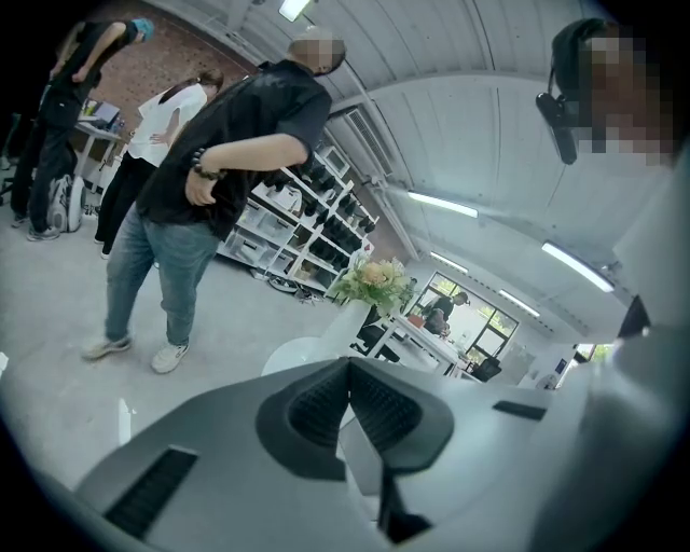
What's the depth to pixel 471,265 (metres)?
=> 3.46 metres
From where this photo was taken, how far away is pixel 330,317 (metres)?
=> 2.57 metres
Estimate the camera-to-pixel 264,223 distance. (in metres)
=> 1.88 metres
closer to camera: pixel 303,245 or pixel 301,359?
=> pixel 301,359
